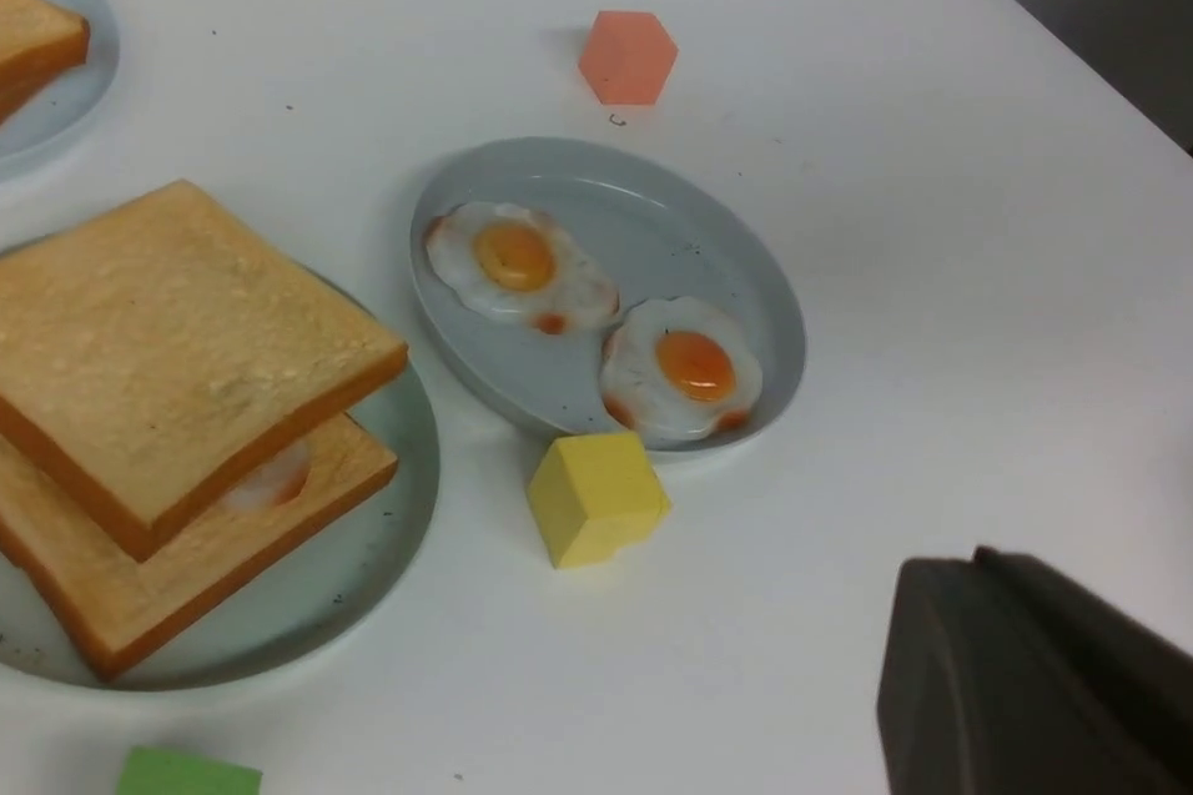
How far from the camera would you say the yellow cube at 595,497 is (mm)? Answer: That's 393 millimetres.
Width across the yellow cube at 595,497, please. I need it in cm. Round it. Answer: 5 centimetres wide.
